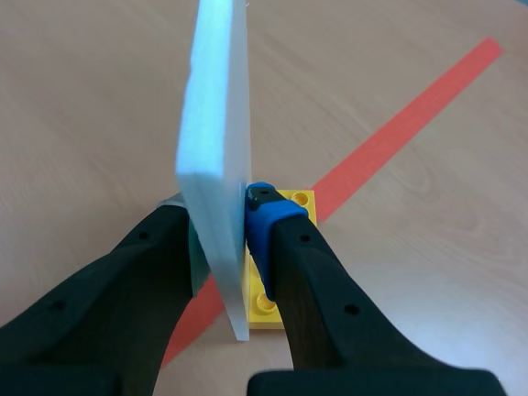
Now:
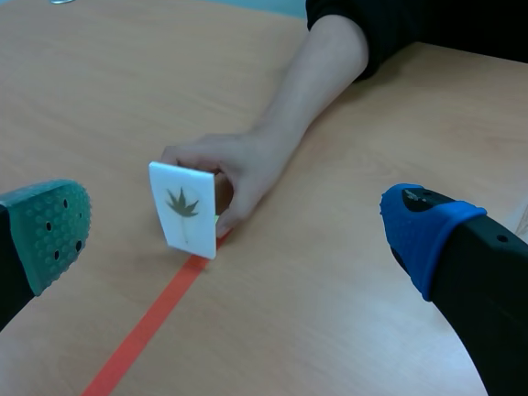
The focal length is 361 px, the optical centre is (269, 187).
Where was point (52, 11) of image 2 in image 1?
out of view
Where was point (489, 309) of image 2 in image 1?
on the gripper
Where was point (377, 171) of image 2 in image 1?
[517, 290]
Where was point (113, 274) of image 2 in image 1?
out of view
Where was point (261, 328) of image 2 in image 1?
out of view
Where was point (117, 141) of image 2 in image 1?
[53, 58]
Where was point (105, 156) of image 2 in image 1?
[19, 78]
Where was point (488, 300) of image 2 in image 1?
on the gripper
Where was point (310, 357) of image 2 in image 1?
out of view
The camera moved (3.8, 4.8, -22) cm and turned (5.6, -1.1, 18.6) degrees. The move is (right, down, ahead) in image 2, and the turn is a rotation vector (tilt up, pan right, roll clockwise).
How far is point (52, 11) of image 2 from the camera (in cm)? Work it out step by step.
Match in image 1: out of view, so can't triangulate
Estimated depth: about 74.7 cm
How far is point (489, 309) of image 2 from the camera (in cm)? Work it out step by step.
Match in image 1: it moves with the camera, so can't triangulate
Estimated depth: about 7.4 cm
